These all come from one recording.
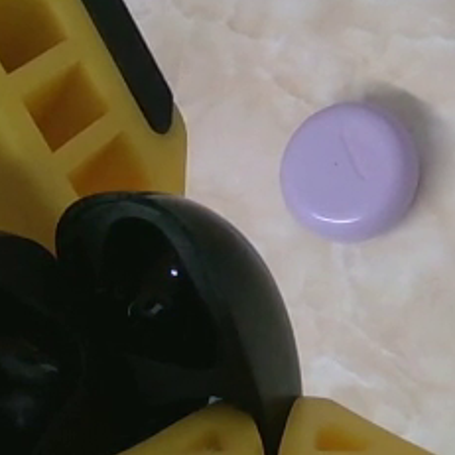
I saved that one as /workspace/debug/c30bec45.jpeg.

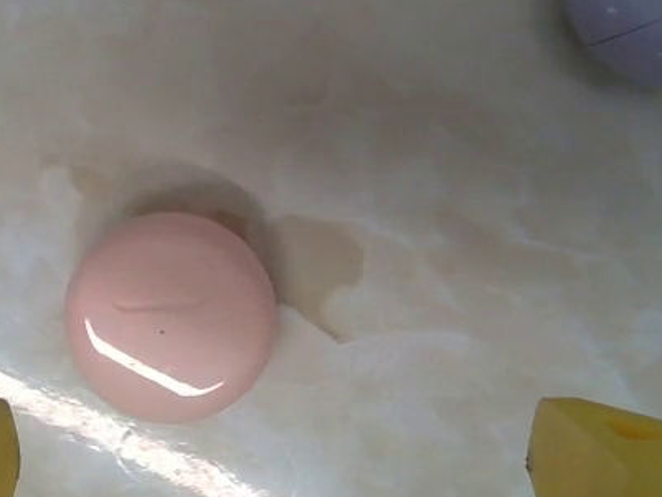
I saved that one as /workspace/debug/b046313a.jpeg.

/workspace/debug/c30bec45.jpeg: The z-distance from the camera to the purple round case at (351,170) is twenty-six centimetres.
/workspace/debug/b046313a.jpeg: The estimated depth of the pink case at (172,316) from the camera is fifteen centimetres.
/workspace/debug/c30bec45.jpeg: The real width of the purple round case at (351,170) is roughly five centimetres.
